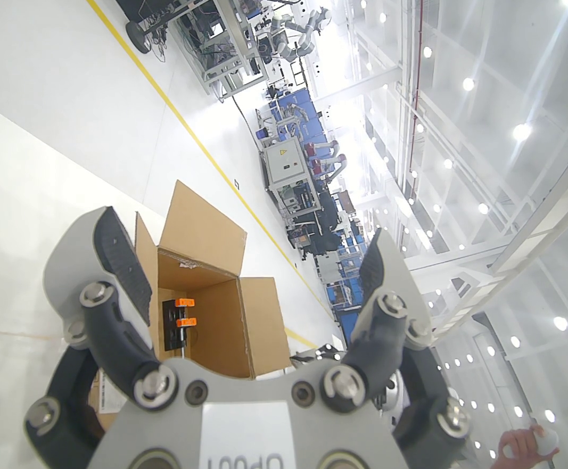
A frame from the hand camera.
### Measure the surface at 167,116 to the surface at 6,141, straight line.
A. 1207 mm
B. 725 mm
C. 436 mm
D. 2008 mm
D. 2008 mm

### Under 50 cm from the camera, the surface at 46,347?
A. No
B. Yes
B. Yes

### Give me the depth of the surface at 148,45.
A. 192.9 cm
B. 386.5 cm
A. 192.9 cm

